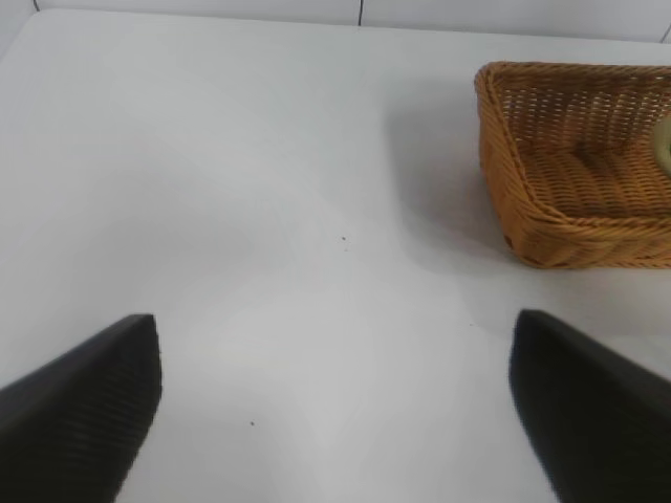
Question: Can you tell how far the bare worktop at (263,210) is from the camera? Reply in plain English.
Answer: Its depth is about 46.5 cm.

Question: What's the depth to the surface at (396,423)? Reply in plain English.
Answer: 35.3 cm from the camera.

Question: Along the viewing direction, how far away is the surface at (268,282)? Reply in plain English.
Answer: 41.6 cm or so.

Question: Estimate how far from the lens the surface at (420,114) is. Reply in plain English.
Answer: 56.7 cm from the camera.

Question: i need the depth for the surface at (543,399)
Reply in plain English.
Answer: 10.9 cm.

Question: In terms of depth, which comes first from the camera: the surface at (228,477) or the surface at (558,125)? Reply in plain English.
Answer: Pretty sure it's the surface at (228,477).

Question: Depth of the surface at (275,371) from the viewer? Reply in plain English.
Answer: I'd estimate 37.0 cm.

